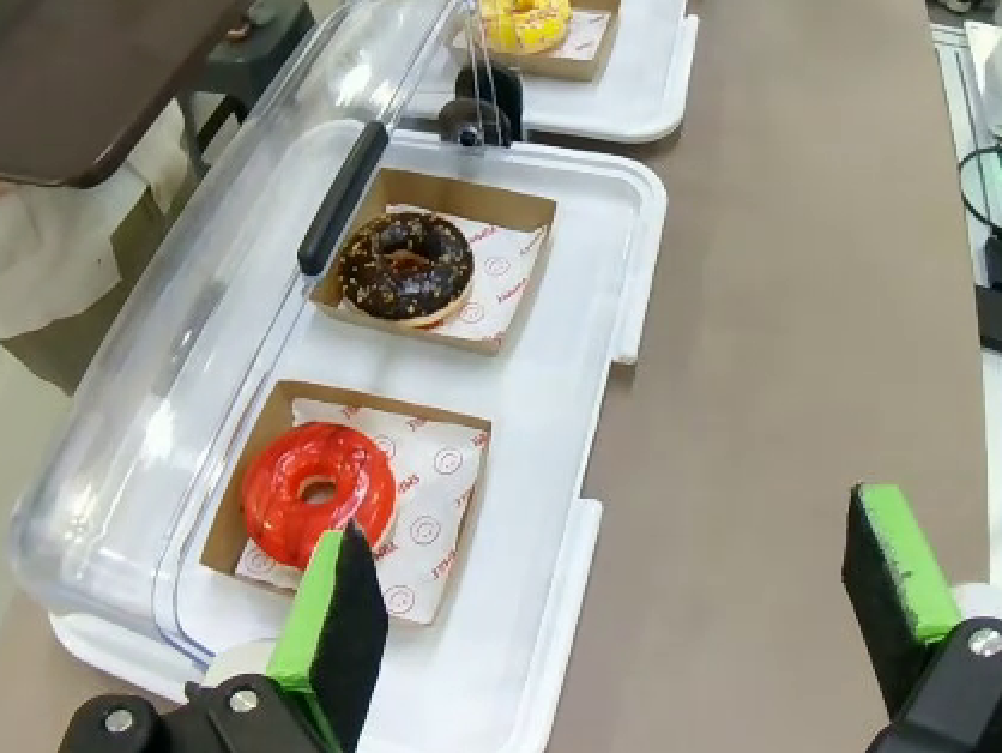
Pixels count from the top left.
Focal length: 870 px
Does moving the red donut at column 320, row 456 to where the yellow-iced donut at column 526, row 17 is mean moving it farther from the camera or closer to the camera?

farther

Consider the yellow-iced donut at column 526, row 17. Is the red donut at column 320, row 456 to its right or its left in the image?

left

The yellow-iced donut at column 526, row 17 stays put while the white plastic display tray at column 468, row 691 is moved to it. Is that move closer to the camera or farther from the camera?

farther

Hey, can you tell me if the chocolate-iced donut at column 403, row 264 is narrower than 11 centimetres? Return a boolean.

true

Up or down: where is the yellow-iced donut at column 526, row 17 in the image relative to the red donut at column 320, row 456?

up

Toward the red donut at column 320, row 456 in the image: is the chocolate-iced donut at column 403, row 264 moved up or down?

down

